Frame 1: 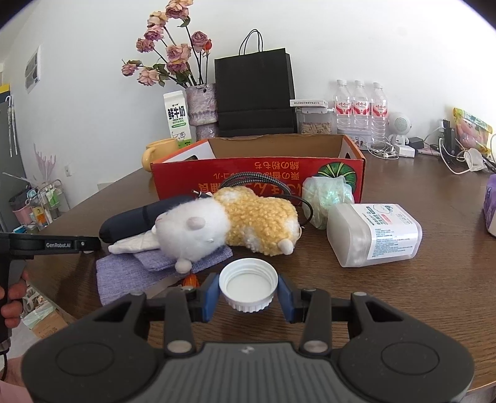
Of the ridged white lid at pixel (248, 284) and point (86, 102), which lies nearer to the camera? ridged white lid at pixel (248, 284)
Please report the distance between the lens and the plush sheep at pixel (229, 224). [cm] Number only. 20.8
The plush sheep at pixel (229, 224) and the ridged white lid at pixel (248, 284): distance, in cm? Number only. 8.6
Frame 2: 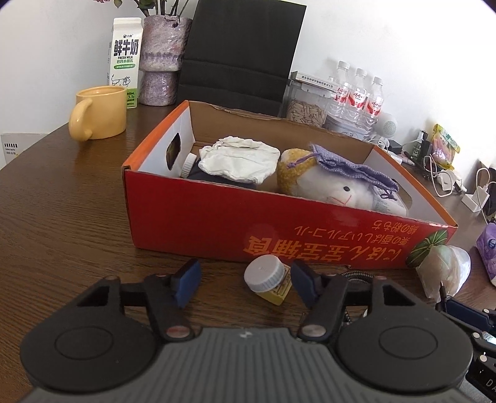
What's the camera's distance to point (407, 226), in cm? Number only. 16.3
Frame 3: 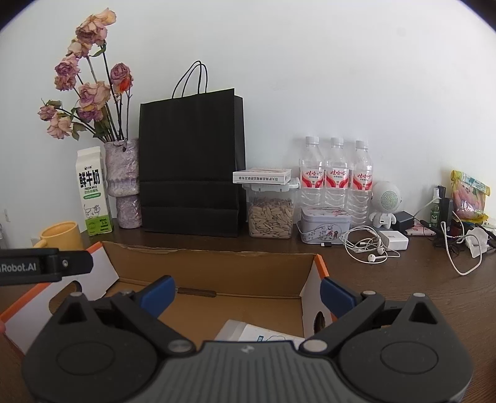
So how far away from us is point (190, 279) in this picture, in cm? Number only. 30.8
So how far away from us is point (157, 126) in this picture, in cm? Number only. 47.0
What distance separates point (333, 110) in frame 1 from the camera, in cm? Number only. 62.3
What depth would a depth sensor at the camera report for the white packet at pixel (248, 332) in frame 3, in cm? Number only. 18.6
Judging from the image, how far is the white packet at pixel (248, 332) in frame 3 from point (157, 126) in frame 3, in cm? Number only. 47.6
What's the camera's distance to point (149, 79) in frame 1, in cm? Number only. 64.0
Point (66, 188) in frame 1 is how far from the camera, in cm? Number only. 140.8
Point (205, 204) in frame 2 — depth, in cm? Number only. 13.9
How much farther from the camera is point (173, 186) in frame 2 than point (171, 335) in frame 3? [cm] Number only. 6.9
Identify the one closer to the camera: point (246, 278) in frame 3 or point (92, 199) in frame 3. point (246, 278) in frame 3
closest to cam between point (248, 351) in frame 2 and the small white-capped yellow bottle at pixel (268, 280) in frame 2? point (248, 351) in frame 2
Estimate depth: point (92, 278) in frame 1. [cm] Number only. 20.8
